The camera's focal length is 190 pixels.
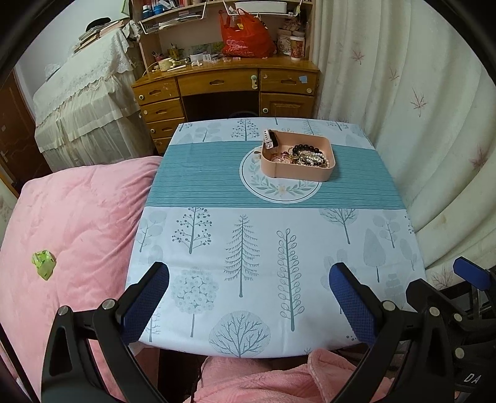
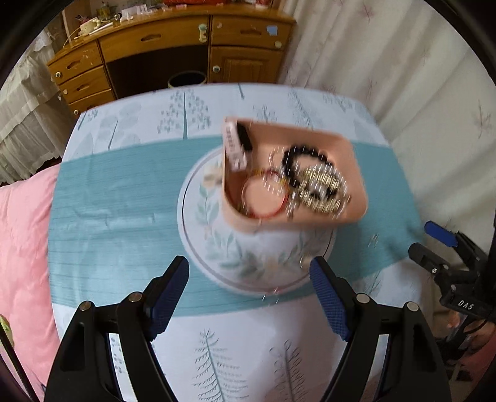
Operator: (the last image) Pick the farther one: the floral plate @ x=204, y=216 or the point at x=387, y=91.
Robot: The point at x=387, y=91.
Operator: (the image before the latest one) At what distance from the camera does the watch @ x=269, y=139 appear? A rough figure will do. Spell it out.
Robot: Forty-four centimetres.
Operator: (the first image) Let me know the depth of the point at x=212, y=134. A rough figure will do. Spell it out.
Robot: Fifty-five centimetres.
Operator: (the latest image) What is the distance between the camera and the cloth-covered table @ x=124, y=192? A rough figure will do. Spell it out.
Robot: Twenty-one centimetres.
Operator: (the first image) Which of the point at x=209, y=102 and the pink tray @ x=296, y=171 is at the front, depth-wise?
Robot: The pink tray @ x=296, y=171.
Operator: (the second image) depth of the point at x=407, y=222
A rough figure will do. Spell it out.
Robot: Twenty-six centimetres.
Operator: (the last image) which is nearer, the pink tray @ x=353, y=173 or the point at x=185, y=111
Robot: The pink tray @ x=353, y=173.
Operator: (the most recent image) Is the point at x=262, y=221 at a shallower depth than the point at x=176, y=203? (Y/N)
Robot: Y.
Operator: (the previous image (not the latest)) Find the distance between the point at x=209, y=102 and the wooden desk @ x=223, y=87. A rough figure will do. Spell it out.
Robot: Forty-four centimetres.
